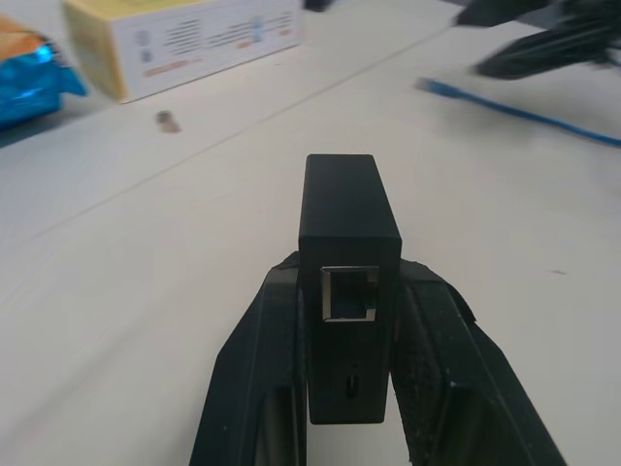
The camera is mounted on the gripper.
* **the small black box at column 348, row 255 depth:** 0.07 m.
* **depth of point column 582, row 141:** 0.32 m.
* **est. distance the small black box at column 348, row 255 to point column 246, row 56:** 0.36 m.
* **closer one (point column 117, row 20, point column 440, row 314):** Point column 440, row 314.
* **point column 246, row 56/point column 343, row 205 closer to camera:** Point column 343, row 205.
